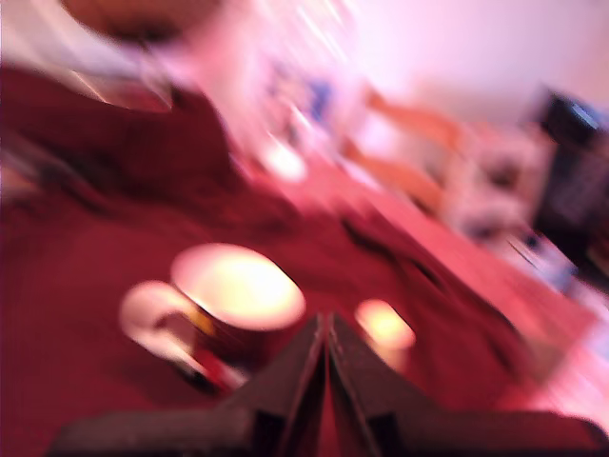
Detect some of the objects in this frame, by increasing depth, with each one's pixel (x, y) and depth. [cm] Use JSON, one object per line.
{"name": "white tape roll", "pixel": [153, 314], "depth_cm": 29.6}
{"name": "white bowl", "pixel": [239, 287], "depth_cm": 35.3}

